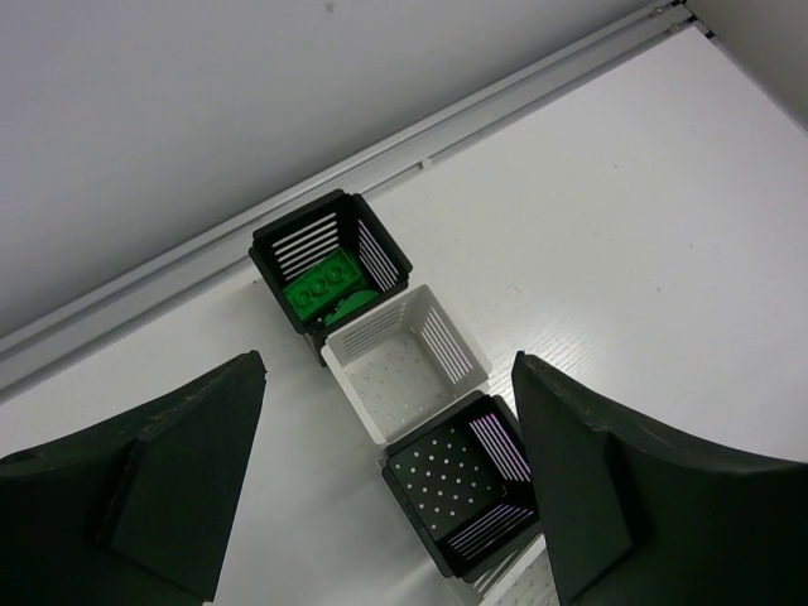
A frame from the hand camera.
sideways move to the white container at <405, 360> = 6 mm right
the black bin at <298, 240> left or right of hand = left
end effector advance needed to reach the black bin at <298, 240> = 182 mm
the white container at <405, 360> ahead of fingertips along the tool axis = 147 mm
